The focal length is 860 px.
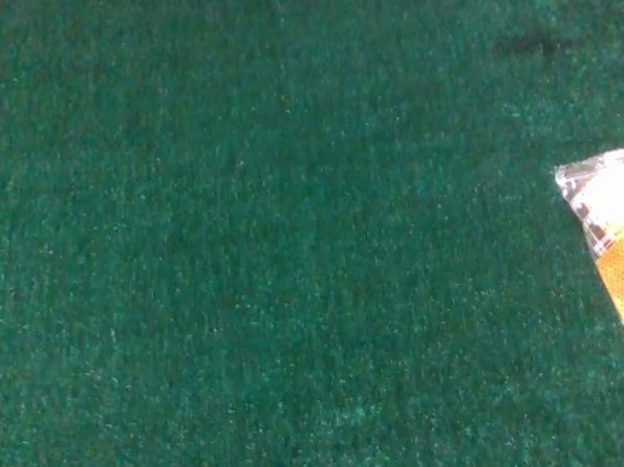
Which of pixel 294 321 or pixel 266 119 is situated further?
pixel 266 119

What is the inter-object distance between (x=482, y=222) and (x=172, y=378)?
177mm

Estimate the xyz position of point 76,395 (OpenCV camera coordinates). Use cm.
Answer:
(-10.8, 7.4, 39.4)

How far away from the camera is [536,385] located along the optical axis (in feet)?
1.313

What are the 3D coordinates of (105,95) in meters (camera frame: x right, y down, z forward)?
(-0.118, -0.079, 0.497)

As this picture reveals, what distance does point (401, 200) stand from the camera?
45.6cm

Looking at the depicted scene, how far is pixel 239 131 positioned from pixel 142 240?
0.284 ft

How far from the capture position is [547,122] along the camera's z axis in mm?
484

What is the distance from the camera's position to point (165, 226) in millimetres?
447

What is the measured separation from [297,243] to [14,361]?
14.7 centimetres

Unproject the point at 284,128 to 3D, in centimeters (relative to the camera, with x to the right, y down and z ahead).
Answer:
(-1.5, -5.9, 48.3)

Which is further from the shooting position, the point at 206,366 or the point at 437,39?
the point at 437,39

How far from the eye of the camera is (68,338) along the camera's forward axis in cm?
41.0

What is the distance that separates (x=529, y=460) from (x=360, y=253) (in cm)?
12.8

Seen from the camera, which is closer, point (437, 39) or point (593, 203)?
point (593, 203)

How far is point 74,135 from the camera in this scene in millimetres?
480

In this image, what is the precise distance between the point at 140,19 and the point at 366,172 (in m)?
0.179

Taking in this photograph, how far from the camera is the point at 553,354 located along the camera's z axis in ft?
1.341

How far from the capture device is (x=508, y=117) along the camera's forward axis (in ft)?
1.596

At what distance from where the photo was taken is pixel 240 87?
1.641 ft

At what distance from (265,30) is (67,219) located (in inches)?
6.72
